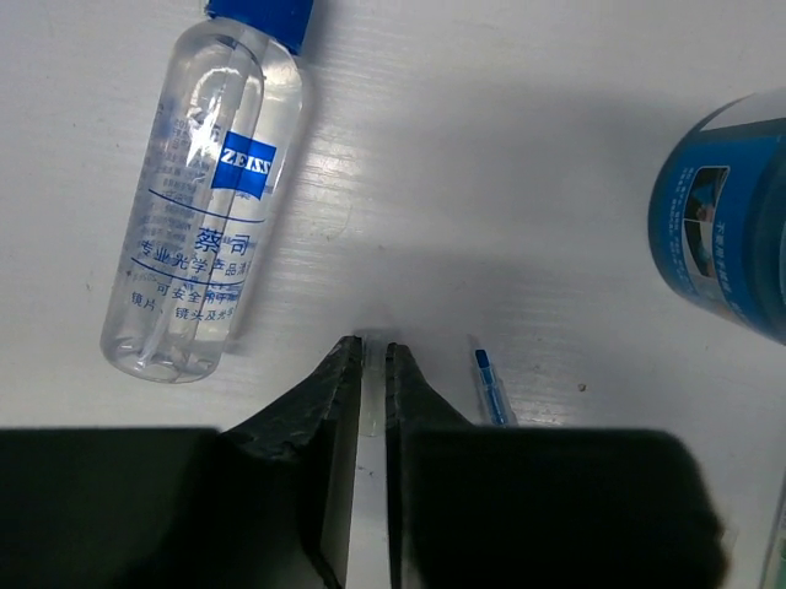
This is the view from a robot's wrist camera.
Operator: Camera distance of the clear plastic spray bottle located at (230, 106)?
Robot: Approximately 10.9 centimetres.
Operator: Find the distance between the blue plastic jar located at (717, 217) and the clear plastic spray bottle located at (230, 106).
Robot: Close to 11.4 centimetres.
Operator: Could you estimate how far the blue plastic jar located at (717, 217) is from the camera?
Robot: Depth: 11.0 centimetres.
